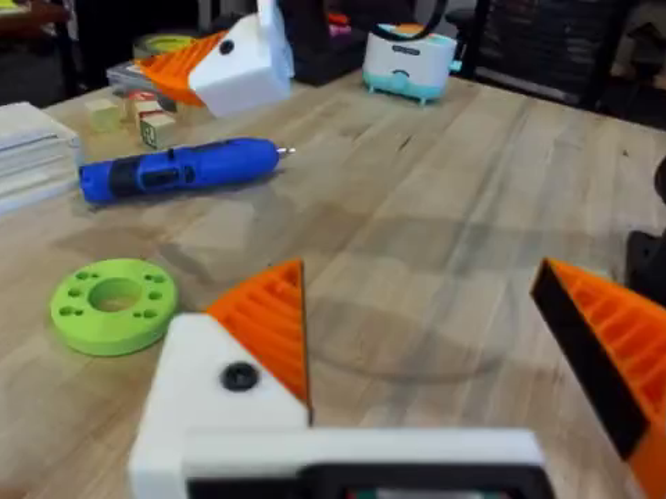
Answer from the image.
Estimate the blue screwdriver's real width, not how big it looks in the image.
The span of the blue screwdriver from edge to edge is 4.4 cm.
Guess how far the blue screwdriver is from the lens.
From the lens, the blue screwdriver is about 49.6 cm away.
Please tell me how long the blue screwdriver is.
The physical length of the blue screwdriver comes to roughly 20.9 cm.
